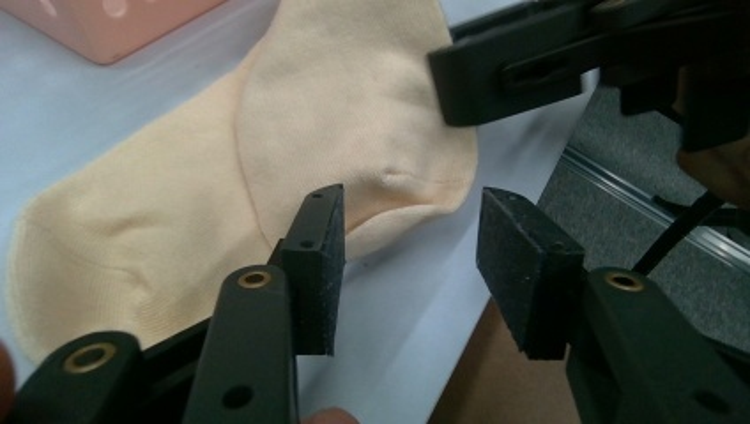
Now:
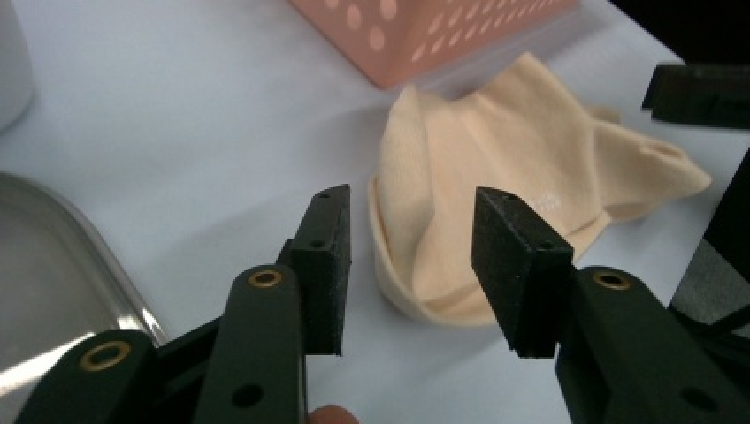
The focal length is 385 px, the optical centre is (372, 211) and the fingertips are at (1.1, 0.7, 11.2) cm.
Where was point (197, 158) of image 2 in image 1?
out of view
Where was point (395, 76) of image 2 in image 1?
[105, 44]
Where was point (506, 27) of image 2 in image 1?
out of view
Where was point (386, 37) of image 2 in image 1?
[53, 2]
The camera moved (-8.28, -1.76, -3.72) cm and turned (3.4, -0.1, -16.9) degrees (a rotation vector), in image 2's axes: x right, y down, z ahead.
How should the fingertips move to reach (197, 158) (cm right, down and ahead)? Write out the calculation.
Same point in image 1: out of view, so can't triangulate
Depth by eye ≈ 13.4 cm
Right of the camera = (x - centre x) * depth / focal length = (197 - 372) * 13.4 / 385 = -6.1 cm
Down from the camera = (y - centre y) * depth / focal length = (158 - 211) * 13.4 / 385 = -1.8 cm
Offset = (right, down, depth) - fingertips = (-6.1, -1.8, 13.4) - (1.1, 0.7, 11.2) = (-7.2, -2.5, 2.2) cm
Between the fingers? no
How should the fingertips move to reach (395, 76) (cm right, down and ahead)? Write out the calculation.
Same point in image 1: (105, 44)
Lens distortion: small
Without the rotation = (105, 44) rotated by (-3.4, 0.1, 16.9) degrees = (169, 3)
Shift in x = 169 - 395 = -226 px
Pixels from centre = 169 - 372 = -203 px
Depth = (focal length * move right - pixels from centre * move ahead) / shift = (385 * (-8.28) - (-203) * (-3.72)) / (-226) = (-3187.8 - 755.16) / (-226) = -3942.96 / (-226) = 17.4 cm
Right of the camera = (x - centre x) * depth / focal length = (395 - 372) * 17.4 / 385 = 1.0 cm
Down from the camera = (y - centre y) * depth / focal length = (76 - 211) * 17.4 / 385 = -6.1 cm
Offset = (right, down, depth) - fingertips = (1.0, -6.1, 17.4) - (1.1, 0.7, 11.2) = (-0.1, -6.8, 6.2) cm
Between the fingers? no
